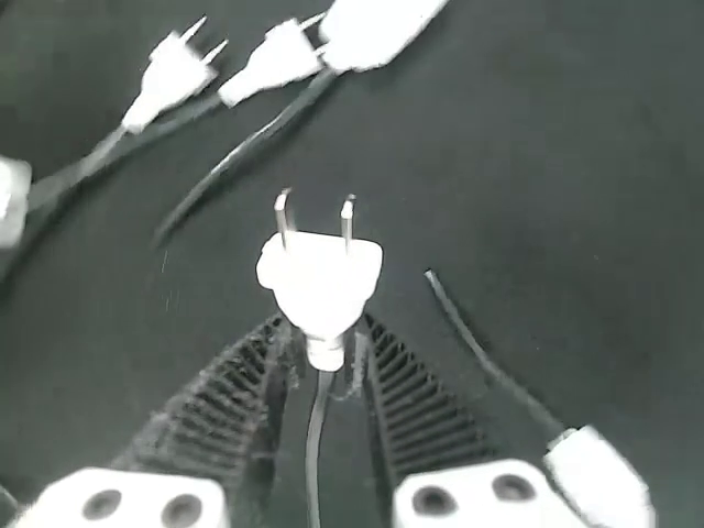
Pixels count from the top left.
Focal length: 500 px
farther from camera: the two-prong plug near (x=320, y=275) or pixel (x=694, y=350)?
Pixel (x=694, y=350).
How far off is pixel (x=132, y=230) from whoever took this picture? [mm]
237 mm.
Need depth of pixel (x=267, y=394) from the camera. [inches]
3.9 in.
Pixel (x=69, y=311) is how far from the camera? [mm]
242 mm.
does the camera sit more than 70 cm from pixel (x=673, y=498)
No.
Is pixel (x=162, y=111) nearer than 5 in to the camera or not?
No.
